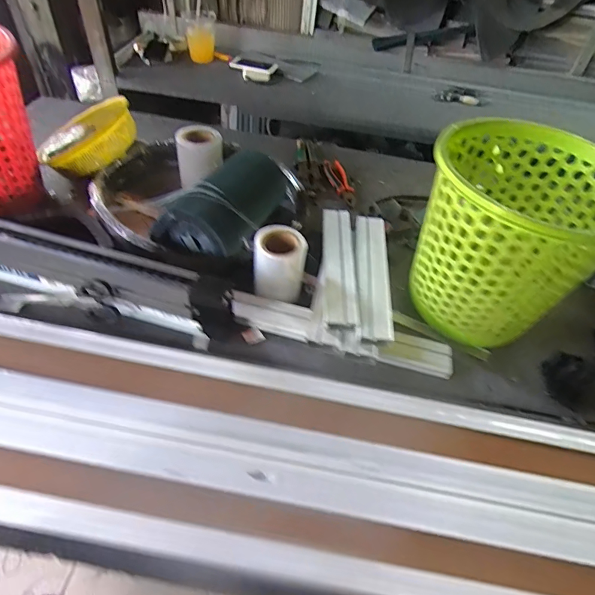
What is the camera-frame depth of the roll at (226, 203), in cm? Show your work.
Edge pixels: (266, 154), (175, 247)
Actual span across the line of sight: about 21.2 cm
Span in the image = sqrt((266 - 175)^2 + (247 - 154)^2) = 130 px
Focal length: about 420 px
Depth = focal length * actual span / span in the image = 420 * 21.2 / 130 = 68.5 cm
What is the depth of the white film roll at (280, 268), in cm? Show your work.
Edge pixels: (281, 225), (282, 302)
Actual span across the line of sight: about 11.2 cm
Span in the image = sqrt((282 - 281)^2 + (302 - 225)^2) = 77 px
Depth = focal length * actual span / span in the image = 420 * 11.2 / 77 = 61.1 cm
